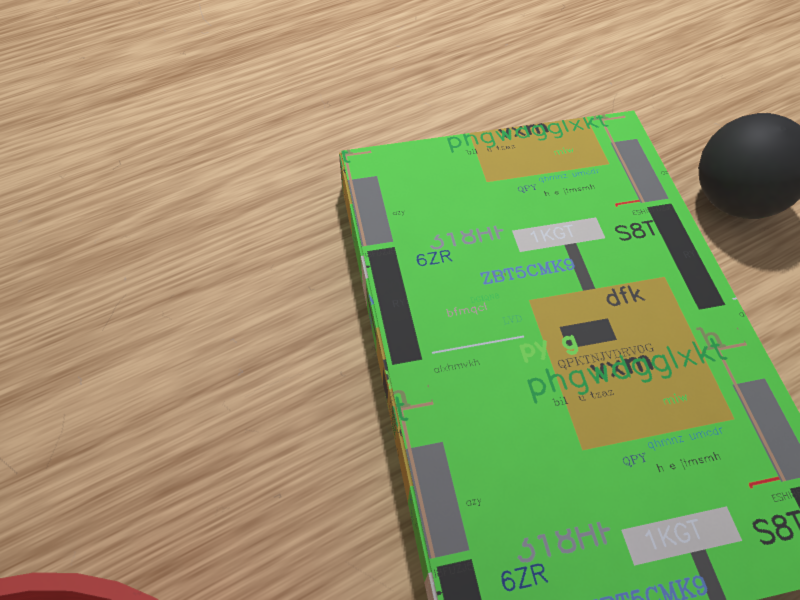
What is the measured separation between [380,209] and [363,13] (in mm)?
152

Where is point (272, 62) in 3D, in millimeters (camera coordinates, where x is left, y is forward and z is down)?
(64, 322, -120)

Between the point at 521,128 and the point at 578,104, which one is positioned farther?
the point at 578,104

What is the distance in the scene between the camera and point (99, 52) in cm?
32.3

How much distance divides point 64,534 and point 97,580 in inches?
4.23

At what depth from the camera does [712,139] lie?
26.4cm

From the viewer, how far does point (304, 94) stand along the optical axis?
311mm

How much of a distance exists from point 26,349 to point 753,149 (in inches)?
11.27

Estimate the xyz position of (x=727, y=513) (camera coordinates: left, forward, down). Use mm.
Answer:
(-99, 193, 64)

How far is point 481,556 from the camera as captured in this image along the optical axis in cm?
18.5

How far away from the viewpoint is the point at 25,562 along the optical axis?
0.20m

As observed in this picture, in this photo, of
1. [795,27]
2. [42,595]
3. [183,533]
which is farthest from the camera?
[795,27]

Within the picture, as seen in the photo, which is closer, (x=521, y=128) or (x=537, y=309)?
(x=537, y=309)

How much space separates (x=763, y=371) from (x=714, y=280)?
0.04m

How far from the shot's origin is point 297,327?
24.6 cm

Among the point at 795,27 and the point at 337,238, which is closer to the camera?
the point at 337,238

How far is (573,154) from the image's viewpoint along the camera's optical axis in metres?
0.27

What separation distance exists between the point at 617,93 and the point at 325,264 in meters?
0.17

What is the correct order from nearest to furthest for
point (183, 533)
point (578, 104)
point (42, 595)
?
point (42, 595) < point (183, 533) < point (578, 104)

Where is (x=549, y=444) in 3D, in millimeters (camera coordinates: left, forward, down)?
(-47, 202, 46)

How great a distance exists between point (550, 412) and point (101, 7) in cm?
31.3

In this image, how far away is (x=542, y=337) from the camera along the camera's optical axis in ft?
0.73

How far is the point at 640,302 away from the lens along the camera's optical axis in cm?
23.0
